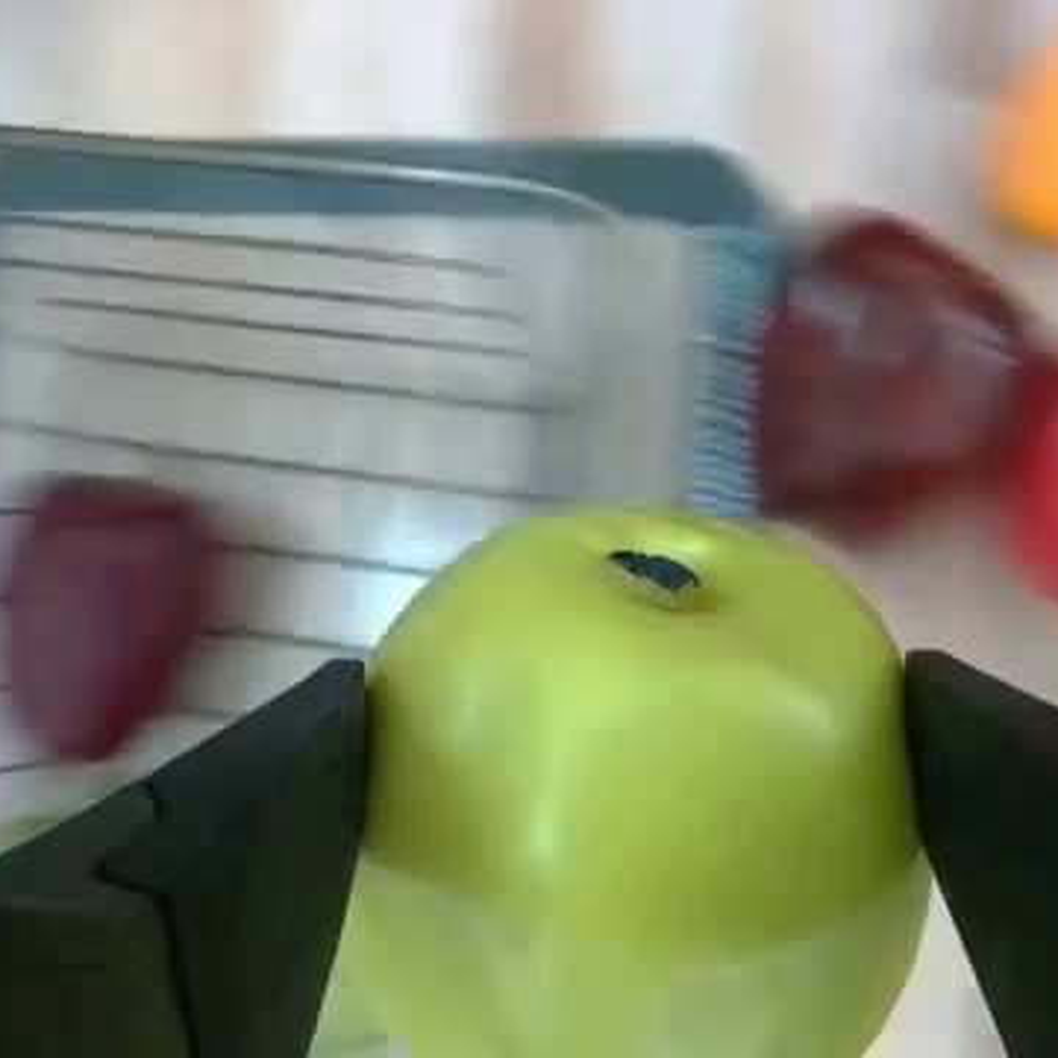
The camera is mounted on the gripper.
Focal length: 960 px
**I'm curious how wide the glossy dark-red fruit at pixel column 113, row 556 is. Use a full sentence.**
In reality, the glossy dark-red fruit at pixel column 113, row 556 is 50 mm wide.

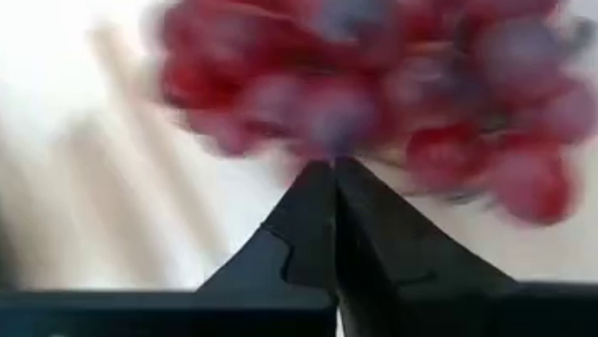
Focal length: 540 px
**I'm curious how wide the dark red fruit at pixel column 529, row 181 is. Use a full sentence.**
In reality, the dark red fruit at pixel column 529, row 181 is 18 mm wide.

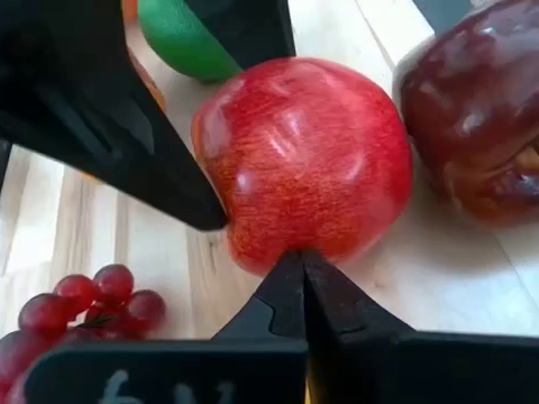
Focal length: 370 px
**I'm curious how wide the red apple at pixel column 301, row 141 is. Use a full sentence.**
In reality, the red apple at pixel column 301, row 141 is 64 mm wide.

